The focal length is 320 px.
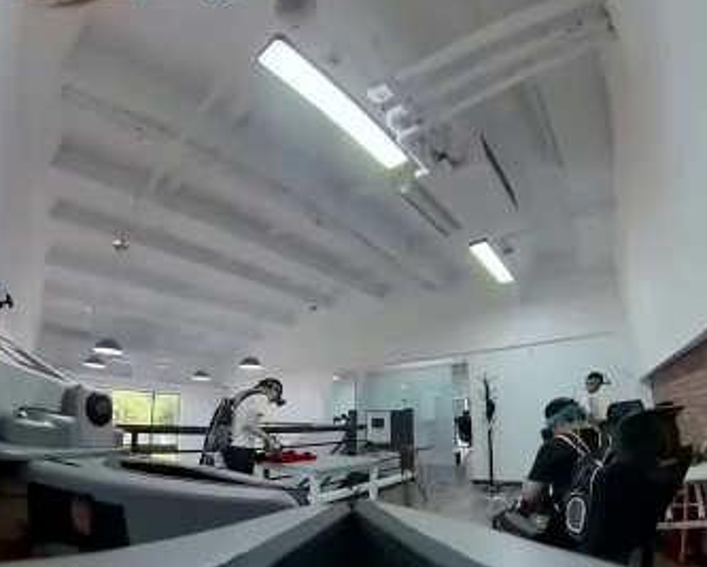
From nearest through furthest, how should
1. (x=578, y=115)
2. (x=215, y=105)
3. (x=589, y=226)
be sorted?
(x=578, y=115) → (x=215, y=105) → (x=589, y=226)

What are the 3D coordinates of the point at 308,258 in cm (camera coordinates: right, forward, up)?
(-68.6, 496.6, 40.1)

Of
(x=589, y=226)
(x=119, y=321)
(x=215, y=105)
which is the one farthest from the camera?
(x=119, y=321)

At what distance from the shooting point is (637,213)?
2.056 metres

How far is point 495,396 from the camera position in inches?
175.50

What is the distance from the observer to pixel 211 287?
5562mm

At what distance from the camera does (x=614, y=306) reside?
12.704 ft

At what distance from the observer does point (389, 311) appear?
5815 mm

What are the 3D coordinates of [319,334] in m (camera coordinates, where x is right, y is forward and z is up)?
(-0.687, 6.349, -1.016)

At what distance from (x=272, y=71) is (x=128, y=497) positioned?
6.861ft

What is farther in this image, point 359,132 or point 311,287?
point 311,287

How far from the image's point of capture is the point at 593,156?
2.453 metres

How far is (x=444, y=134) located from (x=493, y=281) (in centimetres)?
336.4

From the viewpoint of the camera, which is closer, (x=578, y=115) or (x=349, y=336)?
(x=578, y=115)

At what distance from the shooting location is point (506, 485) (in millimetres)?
3815

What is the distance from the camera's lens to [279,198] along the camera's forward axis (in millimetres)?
3510

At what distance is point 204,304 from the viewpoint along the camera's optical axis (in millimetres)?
5734

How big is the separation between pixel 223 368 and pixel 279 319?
1453 millimetres

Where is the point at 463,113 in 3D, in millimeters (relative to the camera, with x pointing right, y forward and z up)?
(858, 2401, 1368)

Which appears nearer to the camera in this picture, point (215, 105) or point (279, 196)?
point (215, 105)

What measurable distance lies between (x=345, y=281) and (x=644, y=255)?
4.067 meters

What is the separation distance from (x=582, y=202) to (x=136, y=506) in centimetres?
404.0

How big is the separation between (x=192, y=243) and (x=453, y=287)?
4.275 m
